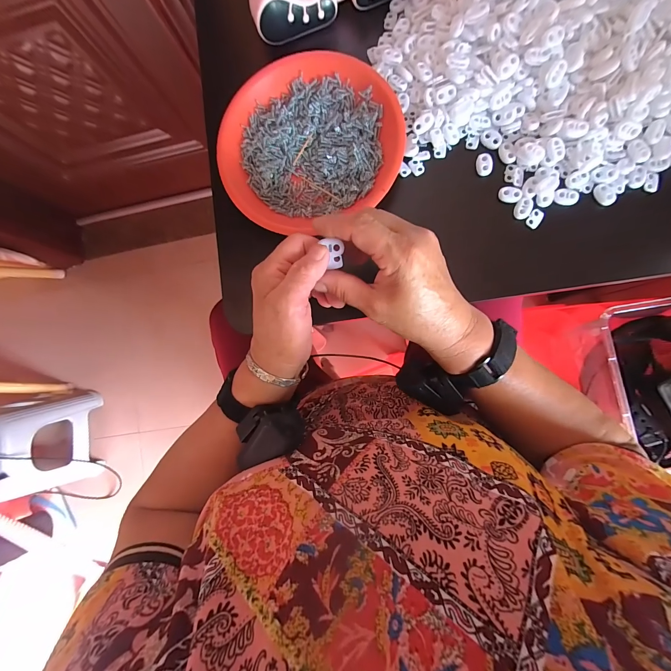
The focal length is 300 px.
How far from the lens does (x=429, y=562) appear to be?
0.170 metres

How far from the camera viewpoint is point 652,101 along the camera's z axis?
27.9 centimetres

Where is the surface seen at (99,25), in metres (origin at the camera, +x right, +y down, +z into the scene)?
(-0.458, -0.603, 0.590)

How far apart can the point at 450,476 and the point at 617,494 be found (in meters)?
0.119

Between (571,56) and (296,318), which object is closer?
(296,318)

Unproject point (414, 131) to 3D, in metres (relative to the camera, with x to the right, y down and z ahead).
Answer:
(0.085, -0.219, 0.327)

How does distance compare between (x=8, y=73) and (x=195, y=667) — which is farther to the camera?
(x=8, y=73)

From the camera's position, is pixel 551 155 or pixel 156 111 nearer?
pixel 551 155

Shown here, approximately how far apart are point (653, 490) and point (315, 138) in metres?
0.423

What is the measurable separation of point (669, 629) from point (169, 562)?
282mm

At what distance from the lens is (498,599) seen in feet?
0.493

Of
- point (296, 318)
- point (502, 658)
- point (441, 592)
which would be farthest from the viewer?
point (296, 318)

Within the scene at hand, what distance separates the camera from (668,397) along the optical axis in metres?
0.494

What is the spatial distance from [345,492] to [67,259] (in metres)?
1.500

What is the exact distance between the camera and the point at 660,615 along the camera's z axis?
13.6cm

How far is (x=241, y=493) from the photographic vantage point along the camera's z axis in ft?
0.711

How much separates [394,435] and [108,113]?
42.17 inches

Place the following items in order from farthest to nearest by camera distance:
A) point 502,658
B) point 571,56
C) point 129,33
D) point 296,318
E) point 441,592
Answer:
point 129,33 > point 571,56 > point 296,318 > point 441,592 > point 502,658

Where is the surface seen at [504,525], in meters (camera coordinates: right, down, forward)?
(0.097, 0.109, 0.174)

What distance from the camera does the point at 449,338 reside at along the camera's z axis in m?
0.239

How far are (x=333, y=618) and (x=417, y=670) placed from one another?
4.3 cm

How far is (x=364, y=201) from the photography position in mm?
314

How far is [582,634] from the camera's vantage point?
127mm
